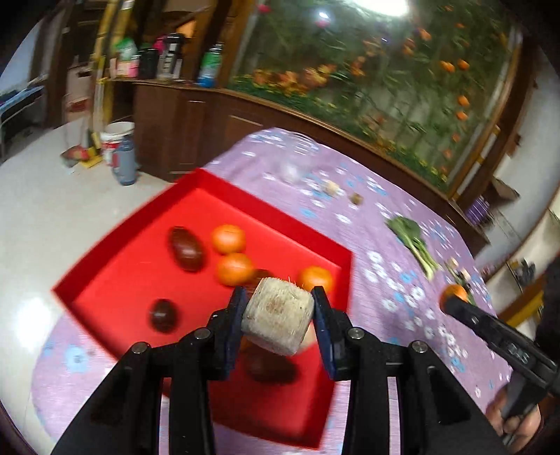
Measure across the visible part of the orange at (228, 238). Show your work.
Physical size ≈ 3.5 cm
Edges: (212, 241), (245, 236)
Size in pixels = √((245 − 212)² + (241 − 236)²) = 33 px
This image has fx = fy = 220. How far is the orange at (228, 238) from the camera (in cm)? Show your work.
Distance = focal length × physical size ÷ size in pixels = 220 × 3.5 ÷ 33 = 23.3 cm
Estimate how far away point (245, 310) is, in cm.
10.5
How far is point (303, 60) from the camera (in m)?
0.969
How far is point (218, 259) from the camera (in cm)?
22.1
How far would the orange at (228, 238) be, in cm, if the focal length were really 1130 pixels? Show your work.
Distance = focal length × physical size ÷ size in pixels = 1130 × 3.5 ÷ 33 = 119.8 cm
